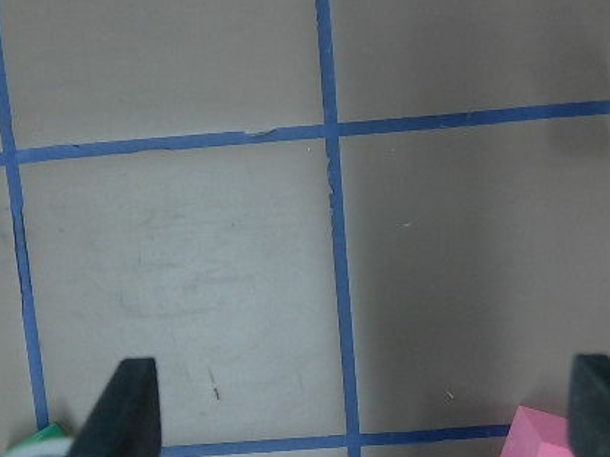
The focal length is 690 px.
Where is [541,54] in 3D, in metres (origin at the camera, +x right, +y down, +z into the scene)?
(0.167, -0.123, 0.478)

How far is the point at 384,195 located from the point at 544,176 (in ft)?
0.379

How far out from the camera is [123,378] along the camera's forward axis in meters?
0.134

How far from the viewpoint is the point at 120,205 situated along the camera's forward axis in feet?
1.663

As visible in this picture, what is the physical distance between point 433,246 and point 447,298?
1.58 inches

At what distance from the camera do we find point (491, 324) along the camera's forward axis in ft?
1.668

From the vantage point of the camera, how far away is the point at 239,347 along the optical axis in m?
0.519

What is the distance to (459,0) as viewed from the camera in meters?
0.475

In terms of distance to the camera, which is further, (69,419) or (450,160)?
(69,419)

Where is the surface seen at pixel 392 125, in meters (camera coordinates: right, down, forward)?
(0.063, -0.074, 0.490)

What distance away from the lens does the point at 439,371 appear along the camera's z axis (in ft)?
1.692

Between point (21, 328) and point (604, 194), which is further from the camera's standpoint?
point (21, 328)

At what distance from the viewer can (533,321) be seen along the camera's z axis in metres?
0.507

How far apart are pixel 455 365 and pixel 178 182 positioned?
24.6 centimetres

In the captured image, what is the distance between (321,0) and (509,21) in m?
0.133

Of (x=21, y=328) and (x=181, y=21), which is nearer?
(x=181, y=21)

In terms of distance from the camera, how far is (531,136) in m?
0.487

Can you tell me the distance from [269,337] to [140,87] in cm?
20.7

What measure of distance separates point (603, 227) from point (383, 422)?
0.712 feet

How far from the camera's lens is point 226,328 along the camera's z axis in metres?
0.518

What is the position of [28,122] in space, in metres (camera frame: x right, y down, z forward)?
(-0.202, -0.078, 0.500)
